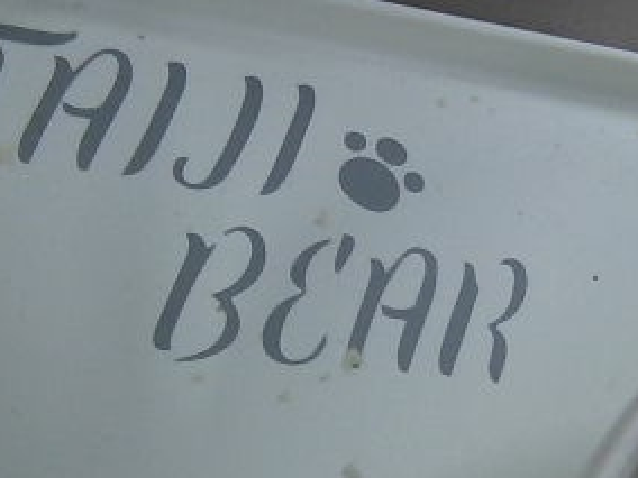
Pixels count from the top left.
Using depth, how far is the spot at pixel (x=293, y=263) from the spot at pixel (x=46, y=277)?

5.0 cm

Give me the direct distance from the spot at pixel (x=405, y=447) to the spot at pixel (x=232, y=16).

10.4 cm

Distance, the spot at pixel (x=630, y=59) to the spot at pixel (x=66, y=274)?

14.6 cm

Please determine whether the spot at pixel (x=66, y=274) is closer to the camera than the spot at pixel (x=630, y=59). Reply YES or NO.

YES

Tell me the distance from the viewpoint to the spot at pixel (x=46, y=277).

21.1 cm

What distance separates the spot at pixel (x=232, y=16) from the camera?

24.1 cm

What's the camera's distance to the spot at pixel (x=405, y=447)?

21.8 cm

